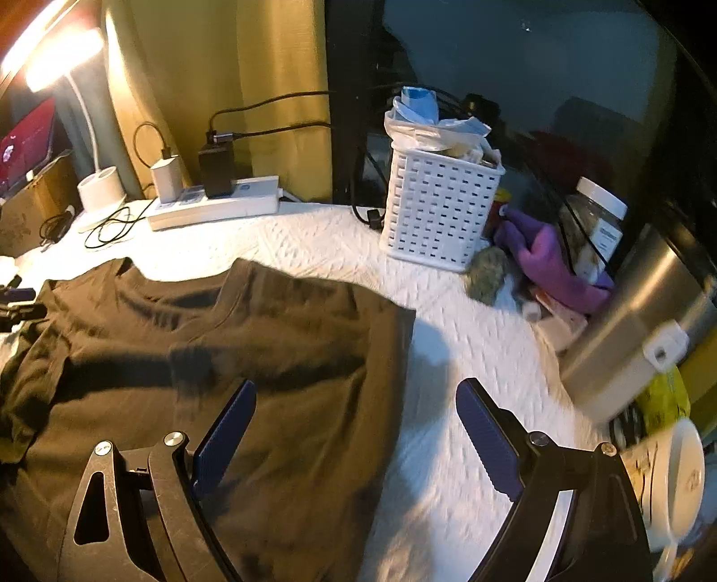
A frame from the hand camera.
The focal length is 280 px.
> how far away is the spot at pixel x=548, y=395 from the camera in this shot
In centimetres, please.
17.5 centimetres
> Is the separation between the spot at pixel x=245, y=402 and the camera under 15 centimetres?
yep
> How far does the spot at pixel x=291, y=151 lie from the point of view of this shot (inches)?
11.4 inches
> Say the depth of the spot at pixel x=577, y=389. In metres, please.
0.157 metres
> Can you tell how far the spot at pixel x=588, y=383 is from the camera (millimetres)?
144 millimetres
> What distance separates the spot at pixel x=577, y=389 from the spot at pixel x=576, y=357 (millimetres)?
27 millimetres
